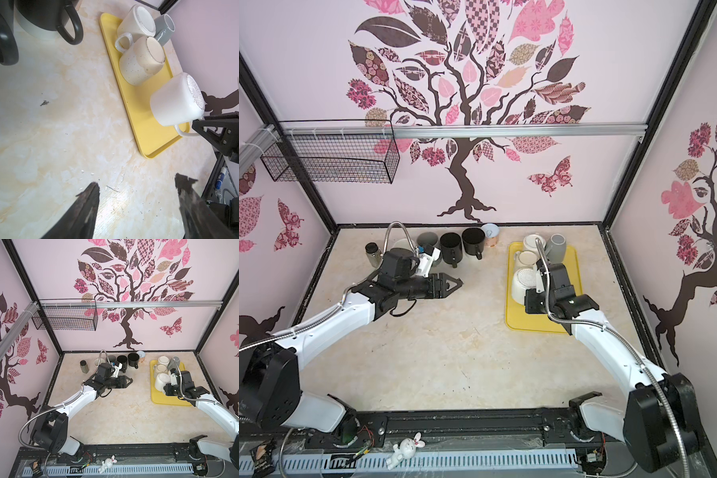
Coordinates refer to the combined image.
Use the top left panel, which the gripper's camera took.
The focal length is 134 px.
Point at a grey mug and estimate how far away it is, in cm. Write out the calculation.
Pixel: (164, 27)
Edges: (154, 19), (170, 37)
Apparent size = sqrt((170 - 154)^2 + (37 - 19)^2) = 24 px
True size ≈ 6.7 cm
Depth = focal length * true size / apparent size = 134 * 6.7 / 24 = 37.4 cm
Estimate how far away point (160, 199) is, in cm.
33.7
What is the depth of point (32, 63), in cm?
22.6
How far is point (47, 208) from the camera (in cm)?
19.3
